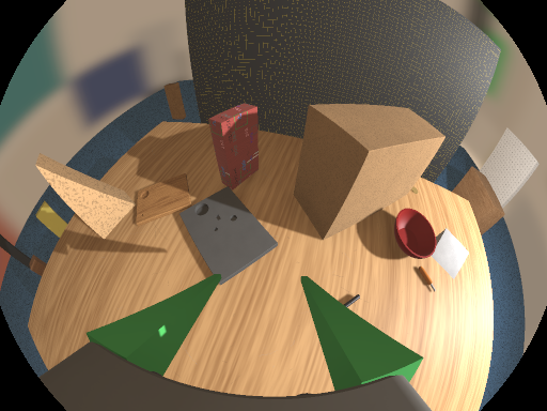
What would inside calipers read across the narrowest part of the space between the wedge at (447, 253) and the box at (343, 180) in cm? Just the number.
12
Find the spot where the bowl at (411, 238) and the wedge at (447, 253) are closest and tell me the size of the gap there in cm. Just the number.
3
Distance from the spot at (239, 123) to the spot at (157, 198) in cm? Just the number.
20
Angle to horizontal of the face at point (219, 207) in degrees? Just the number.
0
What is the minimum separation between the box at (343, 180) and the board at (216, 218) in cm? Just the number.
7
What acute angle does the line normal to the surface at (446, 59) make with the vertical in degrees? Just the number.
90
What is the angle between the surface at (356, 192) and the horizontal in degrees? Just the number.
90
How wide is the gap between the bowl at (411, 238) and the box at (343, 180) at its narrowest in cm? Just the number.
3
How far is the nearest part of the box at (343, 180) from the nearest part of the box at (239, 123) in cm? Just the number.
9
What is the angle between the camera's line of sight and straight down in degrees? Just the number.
37
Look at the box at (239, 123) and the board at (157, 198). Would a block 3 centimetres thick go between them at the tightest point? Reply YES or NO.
YES.
